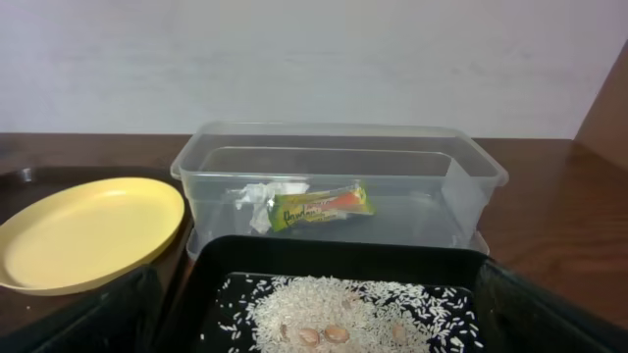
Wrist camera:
[INFO] Fingers up or down in cam image for the rice at [343, 304]: down
[INFO] the plate at [83, 229] distance from fingertips (cm): 37
[INFO] fingertip plane to the rice at [343, 304] (cm): 14
